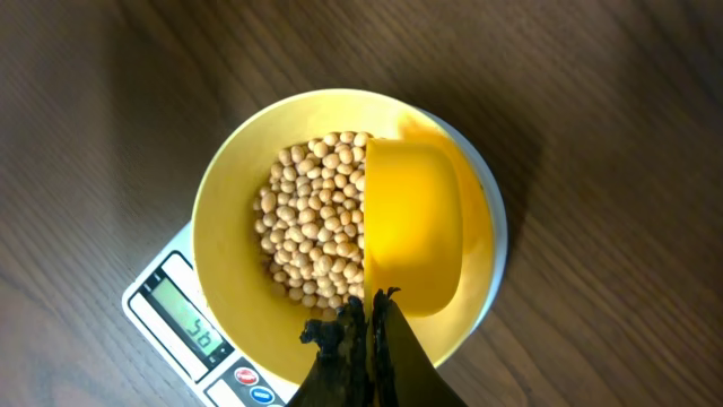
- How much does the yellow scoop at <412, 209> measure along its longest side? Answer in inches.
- Around 2.3 inches long.
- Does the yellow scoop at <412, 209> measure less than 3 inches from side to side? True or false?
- True.
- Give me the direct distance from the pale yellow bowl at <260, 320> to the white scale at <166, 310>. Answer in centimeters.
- My estimate is 9.6 centimeters.
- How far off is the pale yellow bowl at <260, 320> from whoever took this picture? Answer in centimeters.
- The camera is 16.3 centimeters from the pale yellow bowl at <260, 320>.
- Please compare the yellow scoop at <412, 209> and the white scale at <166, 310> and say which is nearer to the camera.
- The closer one is the yellow scoop.
